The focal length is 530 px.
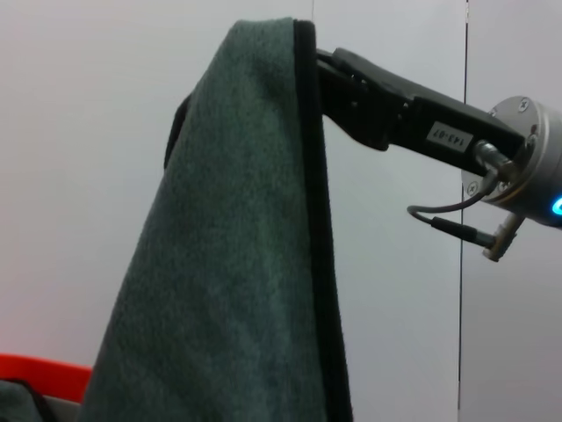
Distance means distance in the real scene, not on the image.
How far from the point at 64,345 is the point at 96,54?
0.254 m

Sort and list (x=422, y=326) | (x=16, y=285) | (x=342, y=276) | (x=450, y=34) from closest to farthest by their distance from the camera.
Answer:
(x=16, y=285)
(x=342, y=276)
(x=422, y=326)
(x=450, y=34)

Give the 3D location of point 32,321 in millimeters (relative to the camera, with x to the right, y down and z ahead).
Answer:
(-193, 85, 428)

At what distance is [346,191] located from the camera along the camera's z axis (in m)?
0.718

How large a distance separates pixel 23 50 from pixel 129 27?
10.6 cm

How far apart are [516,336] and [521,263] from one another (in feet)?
0.370

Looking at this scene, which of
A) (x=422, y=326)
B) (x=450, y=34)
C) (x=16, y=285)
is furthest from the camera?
(x=450, y=34)

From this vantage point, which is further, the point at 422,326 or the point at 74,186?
the point at 422,326

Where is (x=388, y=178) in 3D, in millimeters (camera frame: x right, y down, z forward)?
(166, -52, 784)

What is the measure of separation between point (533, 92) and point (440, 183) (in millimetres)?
210

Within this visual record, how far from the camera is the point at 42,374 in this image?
1.305ft

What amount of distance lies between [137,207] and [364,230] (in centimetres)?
34.8

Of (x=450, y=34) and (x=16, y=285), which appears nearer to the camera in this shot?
(x=16, y=285)

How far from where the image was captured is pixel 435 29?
2.983 feet

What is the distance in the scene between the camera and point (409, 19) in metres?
0.856

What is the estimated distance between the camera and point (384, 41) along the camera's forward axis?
31.64 inches

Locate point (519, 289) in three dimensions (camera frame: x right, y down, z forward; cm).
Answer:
(38.0, 11.9, 84.1)

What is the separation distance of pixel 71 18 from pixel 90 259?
0.210m

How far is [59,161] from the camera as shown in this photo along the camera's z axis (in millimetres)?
453

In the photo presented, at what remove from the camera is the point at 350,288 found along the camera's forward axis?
2.319 feet

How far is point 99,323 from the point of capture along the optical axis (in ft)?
1.529

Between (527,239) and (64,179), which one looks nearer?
(64,179)

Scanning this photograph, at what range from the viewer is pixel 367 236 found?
2.430 feet
